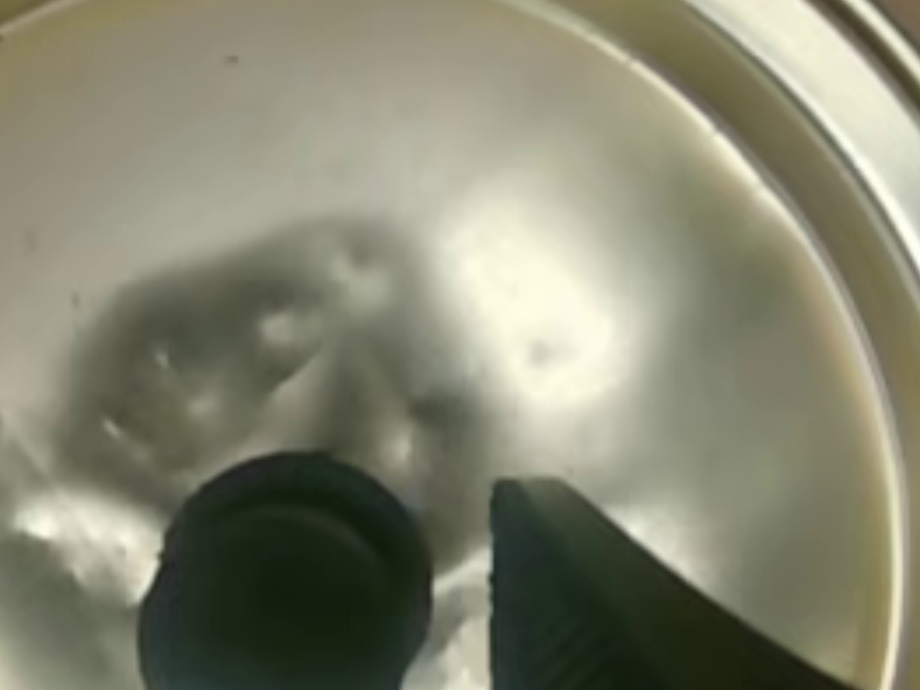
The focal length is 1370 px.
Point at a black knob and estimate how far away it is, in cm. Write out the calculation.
Location: (288, 621)
Endpoints: (158, 554), (405, 678)
Span in the image = sqrt((405 - 158)^2 + (678 - 554)^2) = 276 px
True span: about 2.4 cm
Depth = focal length * true span / span in the image = 1370 * 2.4 / 276 = 11.9 cm
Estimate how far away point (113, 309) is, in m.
0.14
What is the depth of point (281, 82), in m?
0.15
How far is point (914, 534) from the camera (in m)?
0.14
